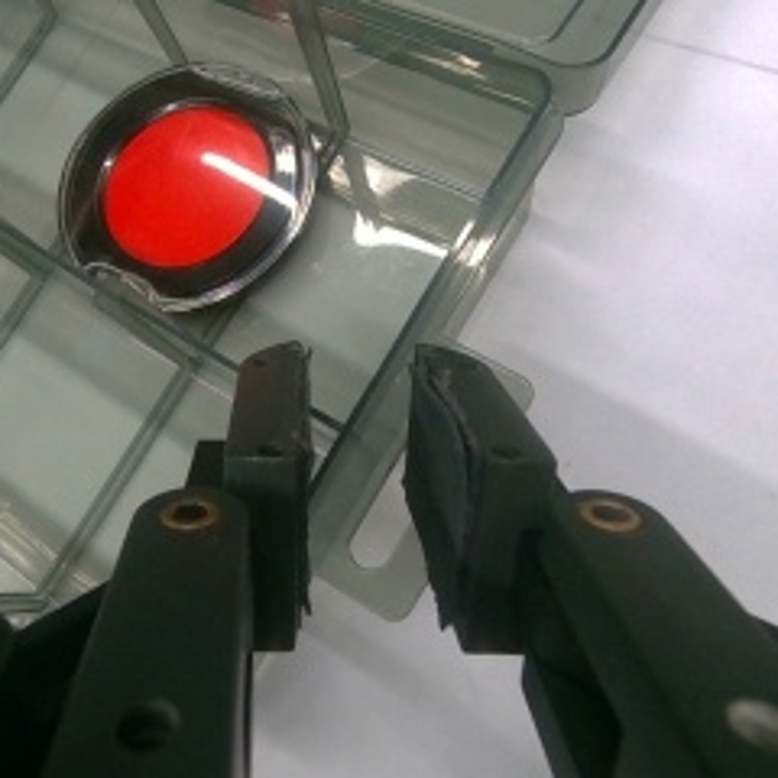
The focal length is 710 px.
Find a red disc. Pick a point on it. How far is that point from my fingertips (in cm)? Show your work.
Where the fingertips would meet: pixel (359, 429), depth ≈ 11.2 cm
Red disc: pixel (189, 186), depth ≈ 15.8 cm
Ahead = object depth − fingertip depth = 15.8 − 11.2 = 4.6 cm
Right of the fingertips ≈ -3.4 cm
Down from the fingertips ≈ -5.2 cm
Distance = √(ahead² + right² + down²) = √(4.6² + (-3.4)² + (-5.2)²) = 7.7 cm
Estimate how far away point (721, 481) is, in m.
0.127
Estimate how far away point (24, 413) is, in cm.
16.5
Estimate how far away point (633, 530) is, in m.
0.069
